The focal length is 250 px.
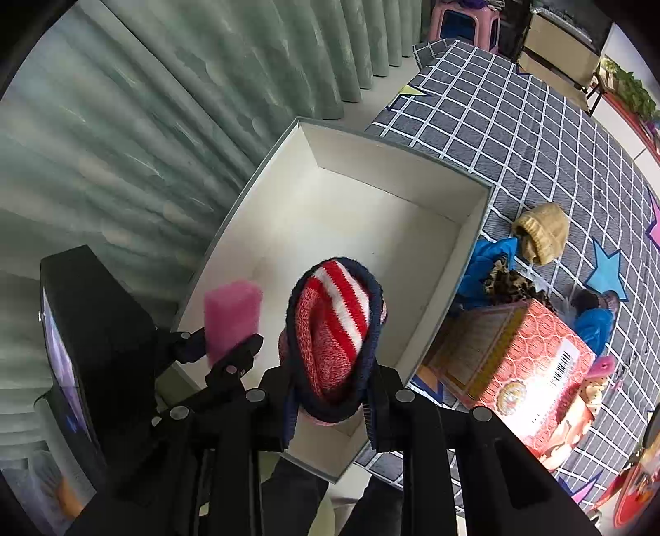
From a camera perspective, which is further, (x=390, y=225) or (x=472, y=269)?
(x=390, y=225)

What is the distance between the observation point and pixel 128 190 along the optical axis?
45.4 centimetres

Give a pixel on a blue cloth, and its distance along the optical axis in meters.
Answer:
(491, 264), 0.211 meters

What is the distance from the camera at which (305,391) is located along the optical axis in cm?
8.4

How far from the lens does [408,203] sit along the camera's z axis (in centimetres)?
27.9

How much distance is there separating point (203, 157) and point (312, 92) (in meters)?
0.448

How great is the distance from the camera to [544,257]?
21.7 cm

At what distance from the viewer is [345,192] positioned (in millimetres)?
297

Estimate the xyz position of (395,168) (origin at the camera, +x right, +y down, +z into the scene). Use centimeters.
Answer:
(6.3, -11.2, 23.0)

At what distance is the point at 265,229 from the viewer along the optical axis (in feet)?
0.912

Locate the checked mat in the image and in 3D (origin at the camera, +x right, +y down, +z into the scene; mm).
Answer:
(516,136), at (278, -220, 263)

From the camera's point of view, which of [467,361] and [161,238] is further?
[161,238]

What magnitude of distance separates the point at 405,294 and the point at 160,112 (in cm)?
66.1

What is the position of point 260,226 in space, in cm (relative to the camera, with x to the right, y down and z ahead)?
(-7.8, -6.1, 26.6)

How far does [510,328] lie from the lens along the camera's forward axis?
12.5 centimetres

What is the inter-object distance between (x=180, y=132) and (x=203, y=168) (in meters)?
0.150

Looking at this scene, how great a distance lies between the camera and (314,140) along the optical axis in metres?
0.251

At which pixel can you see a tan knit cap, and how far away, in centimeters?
(540, 233), 21.3 centimeters

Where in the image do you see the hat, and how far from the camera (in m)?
(334, 326), 0.090 m

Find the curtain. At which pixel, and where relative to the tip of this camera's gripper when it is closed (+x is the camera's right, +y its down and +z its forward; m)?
(165, 124), offset (-0.418, -0.429, 0.312)

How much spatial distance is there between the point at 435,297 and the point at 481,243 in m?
0.073

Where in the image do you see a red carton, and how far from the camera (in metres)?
(536,363), 0.106 metres

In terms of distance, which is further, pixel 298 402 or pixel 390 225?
pixel 390 225
